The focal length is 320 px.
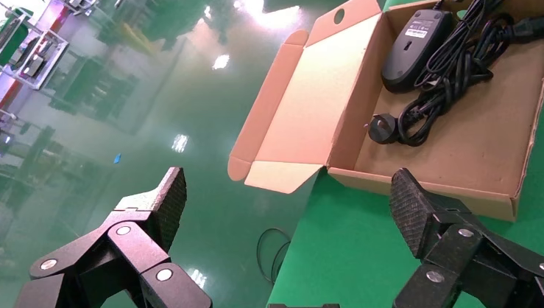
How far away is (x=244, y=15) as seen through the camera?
8.063 ft

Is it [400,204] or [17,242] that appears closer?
[400,204]

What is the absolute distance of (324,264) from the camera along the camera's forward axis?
37.3 centimetres

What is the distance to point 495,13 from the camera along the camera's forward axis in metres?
0.361

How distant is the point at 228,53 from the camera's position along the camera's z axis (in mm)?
2342

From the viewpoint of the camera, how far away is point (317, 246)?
388 millimetres

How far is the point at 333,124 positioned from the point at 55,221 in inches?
121.98

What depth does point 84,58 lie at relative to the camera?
425.0 centimetres

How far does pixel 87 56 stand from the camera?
4.214 meters

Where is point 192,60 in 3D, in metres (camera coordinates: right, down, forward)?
(-0.650, -0.766, 2.623)

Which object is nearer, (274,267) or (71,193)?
(274,267)

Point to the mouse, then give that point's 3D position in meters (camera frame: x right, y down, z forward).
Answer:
(416, 40), at (0.175, -0.138, 0.391)

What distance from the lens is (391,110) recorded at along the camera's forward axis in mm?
416

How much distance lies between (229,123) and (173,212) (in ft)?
6.136

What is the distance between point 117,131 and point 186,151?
1.087 m

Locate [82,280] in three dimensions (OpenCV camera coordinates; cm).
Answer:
(-5.6, 3.7, 9.2)

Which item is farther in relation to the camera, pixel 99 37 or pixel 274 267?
pixel 99 37

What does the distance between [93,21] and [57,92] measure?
4.059 feet
